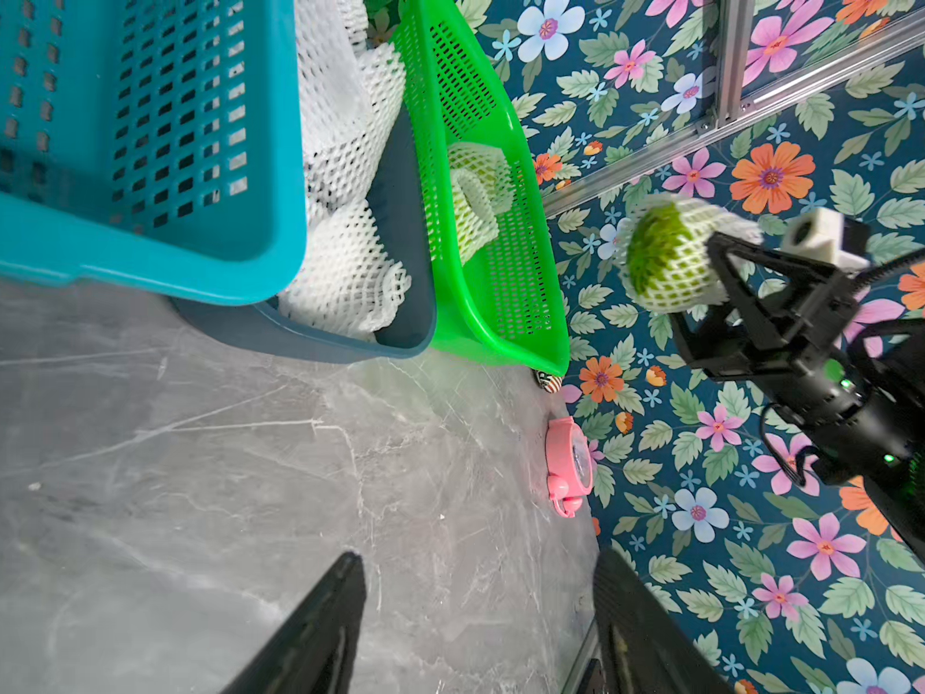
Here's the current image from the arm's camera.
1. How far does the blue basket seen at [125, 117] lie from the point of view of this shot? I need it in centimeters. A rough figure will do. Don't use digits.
Eighteen centimetres.
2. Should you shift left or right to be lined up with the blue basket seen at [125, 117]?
Left.
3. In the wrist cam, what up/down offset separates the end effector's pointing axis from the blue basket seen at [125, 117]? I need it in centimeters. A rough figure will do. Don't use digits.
Up by ten centimetres.
